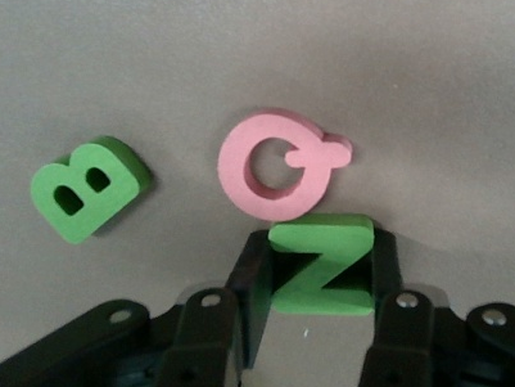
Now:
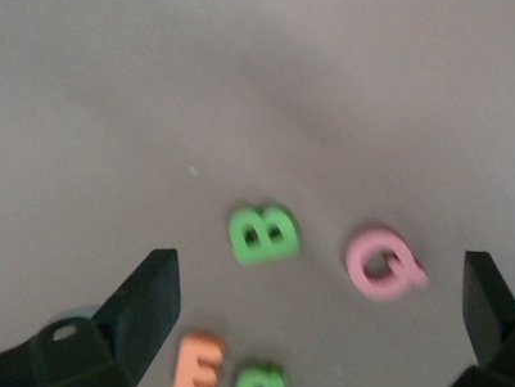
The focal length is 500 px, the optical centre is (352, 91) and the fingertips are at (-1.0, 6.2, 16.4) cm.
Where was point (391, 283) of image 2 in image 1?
[294, 186]
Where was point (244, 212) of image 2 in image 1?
[43, 169]
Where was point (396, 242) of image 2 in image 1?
[284, 125]
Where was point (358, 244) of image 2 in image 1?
[226, 144]
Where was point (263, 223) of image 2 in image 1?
[75, 171]
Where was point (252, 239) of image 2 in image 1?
[69, 199]
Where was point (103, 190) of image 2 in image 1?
out of view
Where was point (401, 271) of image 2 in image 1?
[306, 159]
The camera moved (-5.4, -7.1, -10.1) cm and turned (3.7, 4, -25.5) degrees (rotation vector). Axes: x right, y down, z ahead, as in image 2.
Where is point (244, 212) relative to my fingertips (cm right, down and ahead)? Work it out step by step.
Same point in image 1: (43, 169)
Lens distortion: small
With the camera's turn undone = (43, 169) rotated by (-3.7, -4, 25.5) degrees = (-19, 49)
Disparity in x = -19 - 244 = -263 px
Pixels from centre = -19 - 352 = -371 px
Depth = (focal length * move right - pixels from centre * move ahead) / disparity = (500 * (-5.4) - (-371) * (-10.1)) / (-263) = (-2700 - 3747.1) / (-263) = -6447.1 / (-263) = 24.5 cm
Right of the camera = (x - centre x) * depth / focal length = (244 - 352) * 24.5 / 500 = -5.3 cm
Down from the camera = (y - centre y) * depth / focal length = (212 - 91) * 24.5 / 500 = 5.9 cm
Offset = (right, down, depth) - fingertips = (-5.3, 5.9, 24.5) - (-1.0, 6.2, 16.4) = (-4.3, -0.3, 8.1) cm
Between the fingers? no
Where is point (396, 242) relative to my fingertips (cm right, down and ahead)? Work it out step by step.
Same point in image 1: (284, 125)
Lens distortion: small
With the camera's turn undone = (284, 125) rotated by (-3.7, -4, 25.5) degrees = (233, 116)
Disparity in x = 233 - 396 = -163 px
Pixels from centre = 233 - 352 = -119 px
Depth = (focal length * move right - pixels from centre * move ahead) / disparity = (500 * (-5.4) - (-119) * (-10.1)) / (-163) = (-2700 - 1201.9) / (-163) = -3901.9 / (-163) = 23.9 cm
Right of the camera = (x - centre x) * depth / focal length = (396 - 352) * 23.9 / 500 = 2.1 cm
Down from the camera = (y - centre y) * depth / focal length = (242 - 91) * 23.9 / 500 = 7.2 cm
Offset = (right, down, depth) - fingertips = (2.1, 7.2, 23.9) - (-1.0, 6.2, 16.4) = (3.1, 1.0, 7.5) cm
Between the fingers? no
